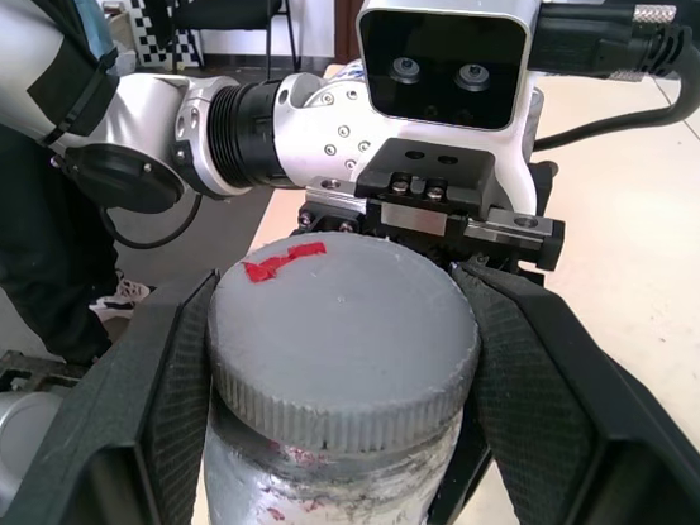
I'm curious how wide the grey lid at (344, 353) is. Give it in cm. Answer in a sentence.
Answer: The breadth of the grey lid at (344, 353) is about 4.4 cm.
